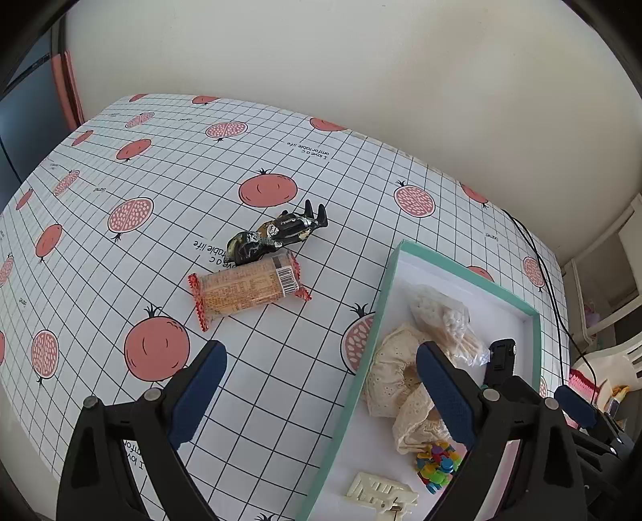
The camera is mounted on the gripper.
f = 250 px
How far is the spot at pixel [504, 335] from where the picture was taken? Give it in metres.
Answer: I'd say 0.26 metres.
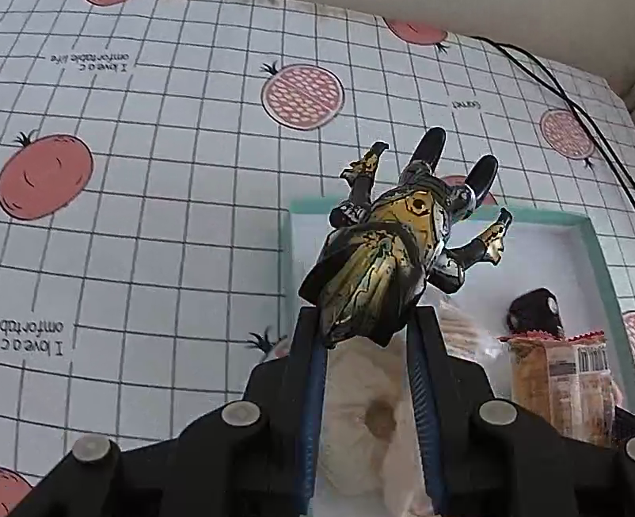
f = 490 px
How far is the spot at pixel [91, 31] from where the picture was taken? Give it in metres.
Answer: I'd say 0.35 metres.
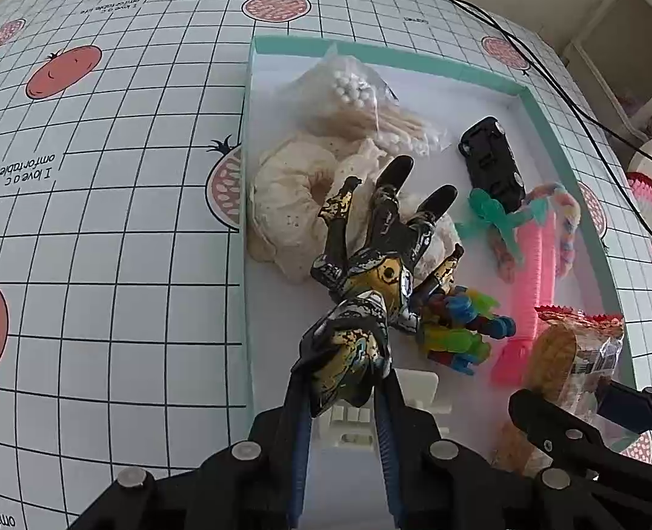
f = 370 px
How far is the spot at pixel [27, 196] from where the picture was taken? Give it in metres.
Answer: I'd say 0.18 metres.
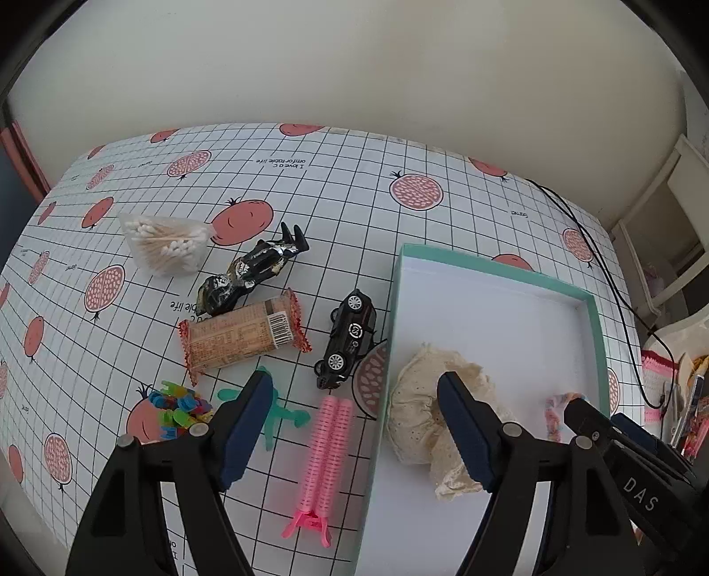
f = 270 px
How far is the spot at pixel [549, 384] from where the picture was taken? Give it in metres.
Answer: I'd say 0.20 metres.
